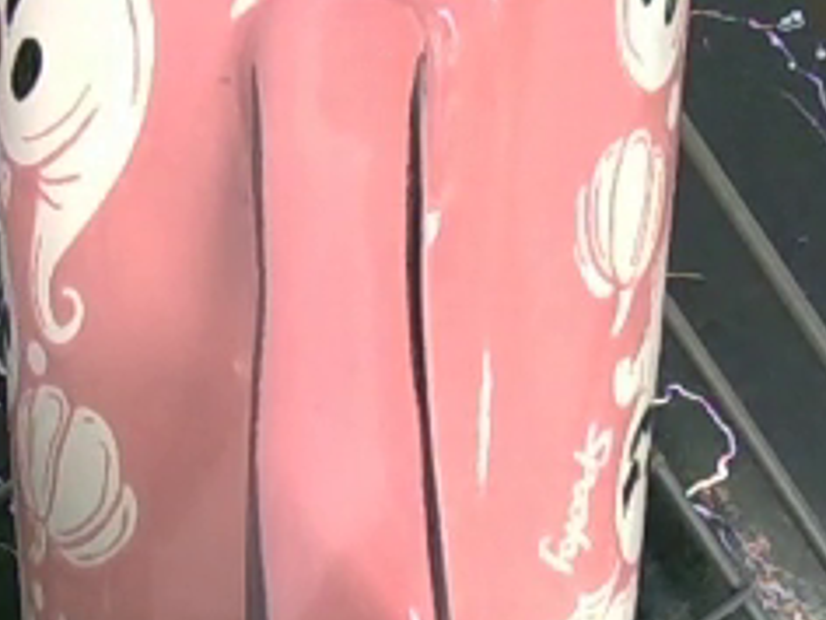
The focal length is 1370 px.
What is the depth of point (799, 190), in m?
0.29
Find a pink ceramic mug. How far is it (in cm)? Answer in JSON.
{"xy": [341, 82], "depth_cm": 12.6}
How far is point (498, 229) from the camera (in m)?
0.14
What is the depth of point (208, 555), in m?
0.15
